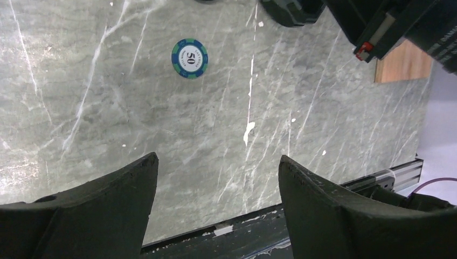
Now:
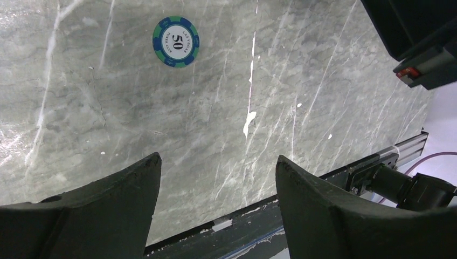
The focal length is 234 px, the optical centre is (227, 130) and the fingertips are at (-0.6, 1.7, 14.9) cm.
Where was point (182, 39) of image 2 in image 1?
[194, 56]
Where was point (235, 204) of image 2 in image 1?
[236, 209]
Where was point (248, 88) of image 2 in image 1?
[248, 101]
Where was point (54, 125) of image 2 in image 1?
[89, 117]
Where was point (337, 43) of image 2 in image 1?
[324, 69]
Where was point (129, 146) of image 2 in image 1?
[146, 142]
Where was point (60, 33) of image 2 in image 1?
[104, 46]
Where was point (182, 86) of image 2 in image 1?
[193, 94]
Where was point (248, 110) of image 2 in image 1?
[247, 121]
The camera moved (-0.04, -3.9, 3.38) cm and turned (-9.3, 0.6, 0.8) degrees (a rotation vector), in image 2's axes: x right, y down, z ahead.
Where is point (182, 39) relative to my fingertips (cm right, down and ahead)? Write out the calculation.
Match in image 1: (194, 56)
Lens distortion: small
With the camera's turn undone = (194, 56) rotated by (9.3, -0.6, -0.8) degrees = (188, 12)
Disparity in y = 12 − 39 = -27 px
Pixels from centre = 12 − 130 = -118 px
Depth = (focal length × move down − pixels from centre × move ahead) ÷ disparity = (234 × (-3.9) − (-118) × 3.38) ÷ (-27) = (-912.6 − (-398.84)) ÷ (-27) = -513.76 ÷ (-27) = 19.0 cm
Right of the camera = (x − centre x) × depth ÷ focal length = (182 − 227) × 19.0 ÷ 234 = -3.7 cm
Down from the camera = (y − centre y) × depth ÷ focal length = (39 − 130) × 19.0 ÷ 234 = -7.4 cm
Offset = (right, down, depth) − fingertips = (-3.7, -7.4, 19.0) − (-0.6, 1.7, 14.9) = (-3.1, -9.1, 4.1) cm
Between the fingers? no
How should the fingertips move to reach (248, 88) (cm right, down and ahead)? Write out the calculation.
Match in image 1: (248, 101)
Lens distortion: small
With the camera's turn undone = (248, 101) rotated by (9.3, -0.6, -0.8) degrees = (246, 61)
Disparity in y = 61 − 88 = -27 px
Pixels from centre = 61 − 130 = -69 px
Depth = (focal length × move down − pixels from centre × move ahead) ÷ disparity = (234 × (-3.9) − (-69) × 3.38) ÷ (-27) = (-912.6 − (-233.22)) ÷ (-27) = -679.38 ÷ (-27) = 25.2 cm
Right of the camera = (x − centre x) × depth ÷ focal length = (248 − 227) × 25.2 ÷ 234 = 2.3 cm
Down from the camera = (y − centre y) × depth ÷ focal length = (88 − 130) × 25.2 ÷ 234 = -4.5 cm
Offset = (right, down, depth) − fingertips = (2.3, -4.5, 25.2) − (-0.6, 1.7, 14.9) = (2.9, -6.2, 10.3) cm
Between the fingers? no
